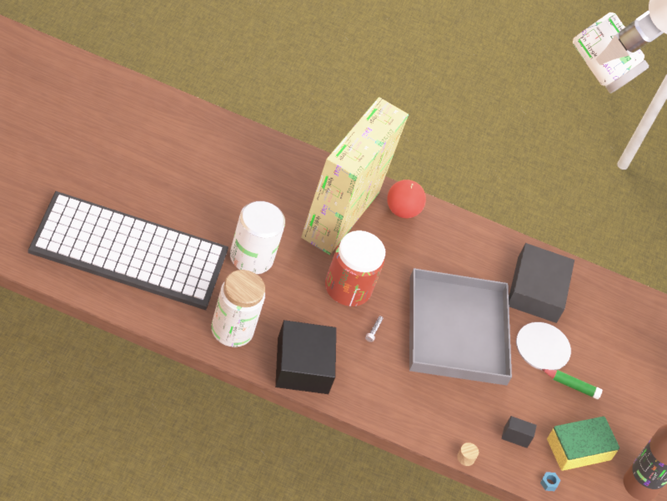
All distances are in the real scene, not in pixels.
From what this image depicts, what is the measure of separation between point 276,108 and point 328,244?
1.222m

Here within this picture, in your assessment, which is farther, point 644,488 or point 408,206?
point 408,206

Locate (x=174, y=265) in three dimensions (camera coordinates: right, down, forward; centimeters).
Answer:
(-25.8, 2.4, 252.6)

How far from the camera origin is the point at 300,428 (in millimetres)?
3253

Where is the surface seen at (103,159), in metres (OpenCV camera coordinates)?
(-0.392, -0.156, 2.647)

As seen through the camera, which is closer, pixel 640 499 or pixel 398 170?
pixel 640 499

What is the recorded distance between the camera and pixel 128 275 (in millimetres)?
2497

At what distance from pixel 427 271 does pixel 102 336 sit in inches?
36.99

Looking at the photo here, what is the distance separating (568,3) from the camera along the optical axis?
4.237m

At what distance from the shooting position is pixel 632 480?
8.039 ft

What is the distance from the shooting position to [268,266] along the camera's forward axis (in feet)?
8.424

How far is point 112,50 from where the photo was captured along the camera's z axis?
377.8 centimetres

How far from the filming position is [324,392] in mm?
2454

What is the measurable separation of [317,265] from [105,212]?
36.3cm

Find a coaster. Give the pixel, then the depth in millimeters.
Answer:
(543, 346), 2604 millimeters

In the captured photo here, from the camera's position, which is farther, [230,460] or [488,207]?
[488,207]

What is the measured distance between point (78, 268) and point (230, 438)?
817 mm

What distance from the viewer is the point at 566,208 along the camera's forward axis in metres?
3.786

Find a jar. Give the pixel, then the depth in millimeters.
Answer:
(355, 268), 2490 millimeters
